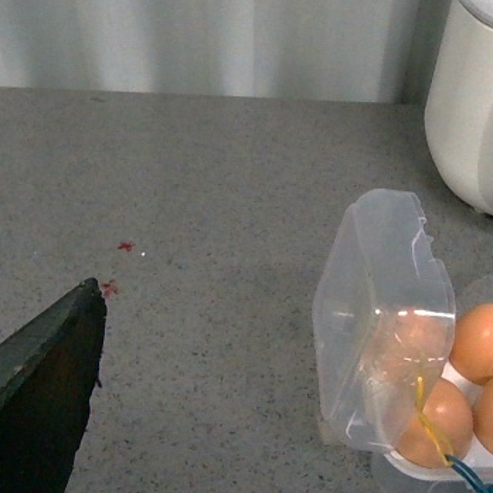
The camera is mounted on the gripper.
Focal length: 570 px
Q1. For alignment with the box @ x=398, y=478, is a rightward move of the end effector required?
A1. Yep

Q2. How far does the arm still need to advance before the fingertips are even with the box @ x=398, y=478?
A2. 8.0 centimeters

